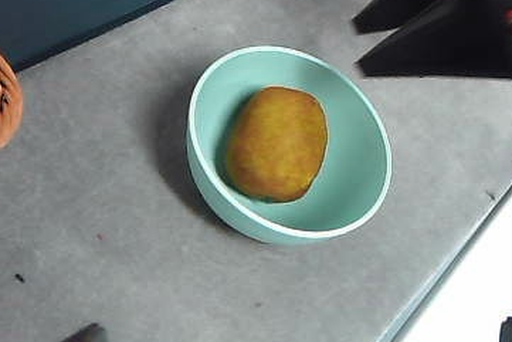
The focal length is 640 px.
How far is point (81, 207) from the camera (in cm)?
34.2
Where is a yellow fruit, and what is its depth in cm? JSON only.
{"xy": [277, 141], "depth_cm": 36.2}
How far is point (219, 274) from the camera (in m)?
0.358
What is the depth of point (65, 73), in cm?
37.4
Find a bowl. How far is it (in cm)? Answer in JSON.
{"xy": [346, 193], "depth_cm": 38.4}
